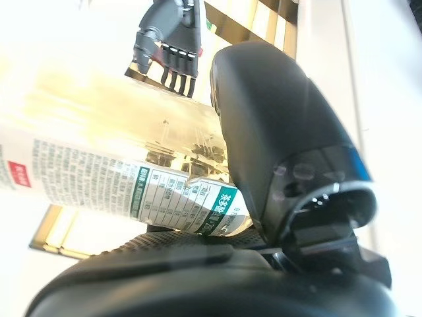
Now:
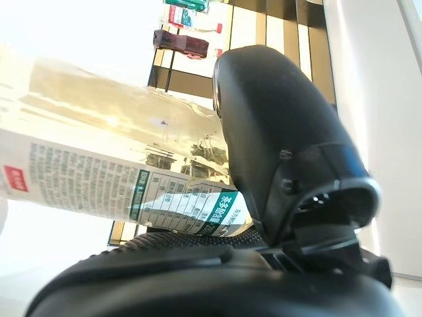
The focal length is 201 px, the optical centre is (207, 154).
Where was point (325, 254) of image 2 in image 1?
on the gripper
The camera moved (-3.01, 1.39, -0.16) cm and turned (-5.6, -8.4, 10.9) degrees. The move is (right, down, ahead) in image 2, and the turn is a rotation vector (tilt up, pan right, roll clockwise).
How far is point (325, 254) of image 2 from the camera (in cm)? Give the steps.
Match in image 1: it moves with the camera, so can't triangulate
Depth by eye ≈ 4.6 cm
